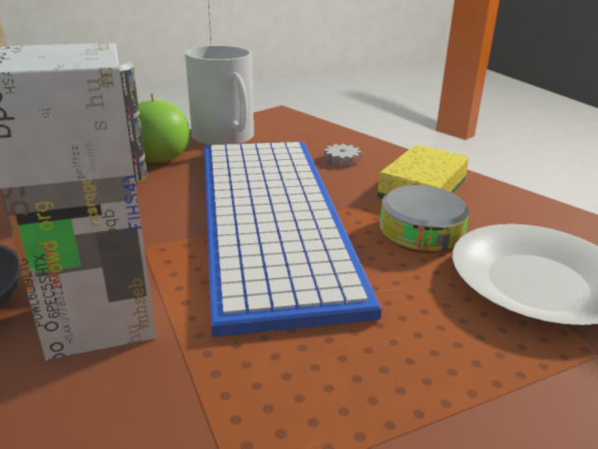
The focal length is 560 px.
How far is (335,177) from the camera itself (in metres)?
0.675

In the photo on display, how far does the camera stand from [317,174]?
0.646 metres

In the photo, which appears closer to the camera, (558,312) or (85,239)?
(85,239)

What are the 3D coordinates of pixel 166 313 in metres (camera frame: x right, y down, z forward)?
(-0.103, 0.070, 0.443)

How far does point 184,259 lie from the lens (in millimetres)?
510

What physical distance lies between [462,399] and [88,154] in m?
0.283

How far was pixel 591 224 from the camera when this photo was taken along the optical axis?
0.583 m

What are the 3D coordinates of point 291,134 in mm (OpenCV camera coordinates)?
(-10, -129, 802)

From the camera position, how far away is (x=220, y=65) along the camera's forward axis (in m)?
0.707

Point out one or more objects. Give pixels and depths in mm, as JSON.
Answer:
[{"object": "keyboard", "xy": [277, 244], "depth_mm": 503}, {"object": "sponge", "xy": [424, 170], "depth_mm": 620}, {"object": "can", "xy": [423, 218], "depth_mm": 513}]

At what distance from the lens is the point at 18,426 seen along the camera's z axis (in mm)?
348

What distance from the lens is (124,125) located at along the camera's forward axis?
1.106 ft

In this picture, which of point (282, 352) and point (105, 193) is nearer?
point (105, 193)

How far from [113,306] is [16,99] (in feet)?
0.494

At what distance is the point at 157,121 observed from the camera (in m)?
0.655

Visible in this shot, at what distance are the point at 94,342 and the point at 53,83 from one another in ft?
0.603

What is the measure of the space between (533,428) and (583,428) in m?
0.033

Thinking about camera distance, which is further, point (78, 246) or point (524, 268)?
point (524, 268)
